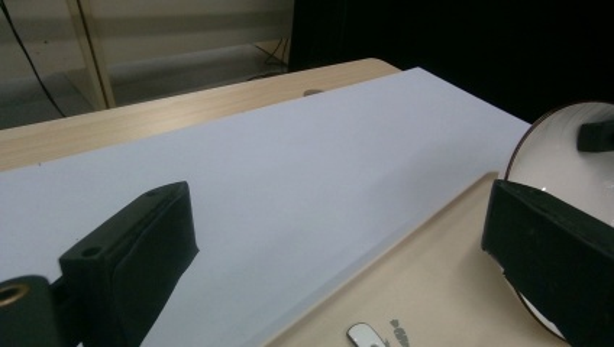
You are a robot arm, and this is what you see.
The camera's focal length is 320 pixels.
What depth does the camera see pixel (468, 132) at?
451 millimeters or so.
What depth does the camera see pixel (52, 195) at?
249 millimeters or so.
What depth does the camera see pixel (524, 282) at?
72 millimeters or so.
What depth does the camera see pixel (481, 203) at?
332 millimeters or so.
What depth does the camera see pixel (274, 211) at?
277 millimeters or so.
